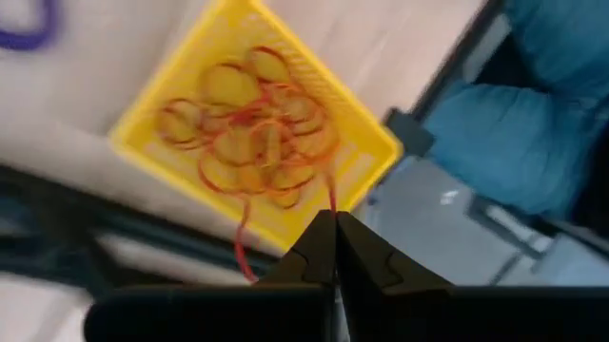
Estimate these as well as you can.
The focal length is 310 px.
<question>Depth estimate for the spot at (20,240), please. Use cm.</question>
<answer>21.1 centimetres</answer>
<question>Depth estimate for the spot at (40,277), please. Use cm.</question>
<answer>22.5 centimetres</answer>
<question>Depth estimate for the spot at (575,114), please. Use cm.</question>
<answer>46.8 centimetres</answer>
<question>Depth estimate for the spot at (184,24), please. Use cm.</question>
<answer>20.1 centimetres</answer>
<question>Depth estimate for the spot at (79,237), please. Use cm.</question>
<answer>20.4 centimetres</answer>
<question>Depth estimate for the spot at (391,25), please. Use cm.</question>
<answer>24.0 centimetres</answer>
